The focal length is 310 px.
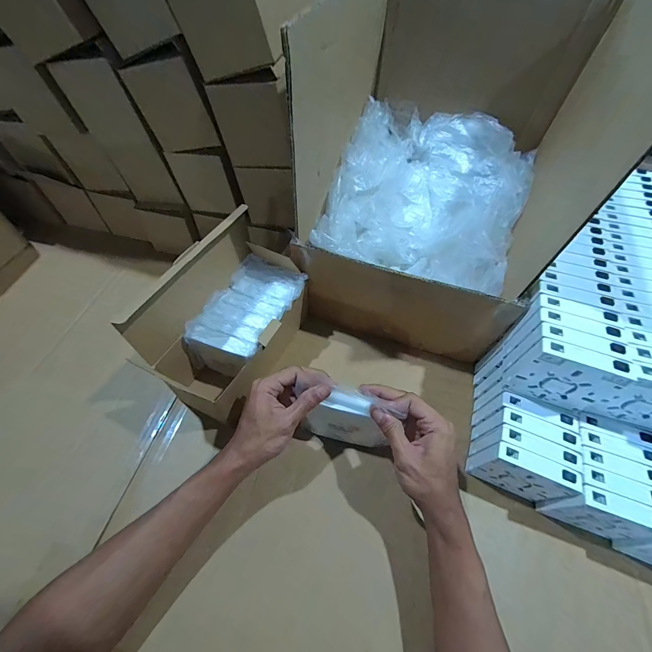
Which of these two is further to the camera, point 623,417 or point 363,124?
point 363,124

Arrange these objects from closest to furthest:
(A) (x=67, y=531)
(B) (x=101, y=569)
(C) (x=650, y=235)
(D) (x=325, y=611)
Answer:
(B) (x=101, y=569)
(D) (x=325, y=611)
(A) (x=67, y=531)
(C) (x=650, y=235)

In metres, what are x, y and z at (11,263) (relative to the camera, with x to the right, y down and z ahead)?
(-0.560, -0.112, 0.557)

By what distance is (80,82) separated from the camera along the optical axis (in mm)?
395

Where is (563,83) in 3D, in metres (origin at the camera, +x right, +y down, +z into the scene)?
(0.325, -0.331, 0.429)

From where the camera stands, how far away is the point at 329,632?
0.302 metres

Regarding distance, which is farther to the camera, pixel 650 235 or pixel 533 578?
pixel 650 235

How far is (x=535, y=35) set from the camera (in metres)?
0.406

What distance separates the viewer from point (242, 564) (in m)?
0.341

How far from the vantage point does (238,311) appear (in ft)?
1.367

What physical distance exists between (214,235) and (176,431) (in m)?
0.259

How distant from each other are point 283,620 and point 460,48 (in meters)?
0.730

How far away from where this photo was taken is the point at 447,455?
0.311m

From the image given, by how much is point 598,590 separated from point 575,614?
0.039m

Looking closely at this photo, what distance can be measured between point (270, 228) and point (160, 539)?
16.59 inches

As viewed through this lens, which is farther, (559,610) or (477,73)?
(477,73)

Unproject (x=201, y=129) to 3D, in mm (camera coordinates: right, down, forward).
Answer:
(-159, -251, 400)

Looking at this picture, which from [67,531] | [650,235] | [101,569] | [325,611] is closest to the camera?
[101,569]

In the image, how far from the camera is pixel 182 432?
0.411m

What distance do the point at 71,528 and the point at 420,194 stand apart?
0.609 meters

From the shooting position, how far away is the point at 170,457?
399mm

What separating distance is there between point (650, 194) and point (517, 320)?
1.046ft

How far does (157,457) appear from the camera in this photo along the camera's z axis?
39.8 centimetres
